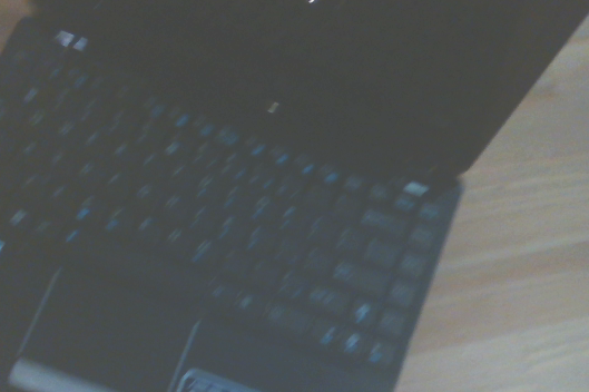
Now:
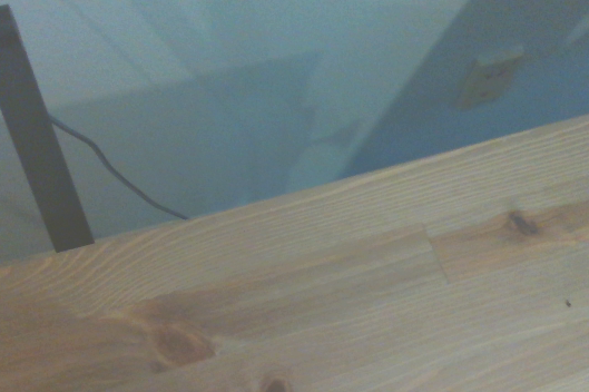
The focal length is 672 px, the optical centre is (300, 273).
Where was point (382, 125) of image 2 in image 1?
out of view
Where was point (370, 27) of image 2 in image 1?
out of view
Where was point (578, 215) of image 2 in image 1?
out of view
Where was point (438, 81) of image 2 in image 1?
out of view
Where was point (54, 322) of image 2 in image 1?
out of view
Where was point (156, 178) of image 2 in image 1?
out of view
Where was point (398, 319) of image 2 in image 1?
out of view
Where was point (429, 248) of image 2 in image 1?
out of view
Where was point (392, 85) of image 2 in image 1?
out of view
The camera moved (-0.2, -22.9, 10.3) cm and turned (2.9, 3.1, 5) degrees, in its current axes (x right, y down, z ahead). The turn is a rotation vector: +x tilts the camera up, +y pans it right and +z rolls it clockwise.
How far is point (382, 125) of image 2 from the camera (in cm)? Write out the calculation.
Same point in image 1: out of view, so can't triangulate
Estimated depth ≈ 97.9 cm
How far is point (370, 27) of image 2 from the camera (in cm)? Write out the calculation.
Same point in image 1: out of view, so can't triangulate
Estimated depth ≈ 75.1 cm
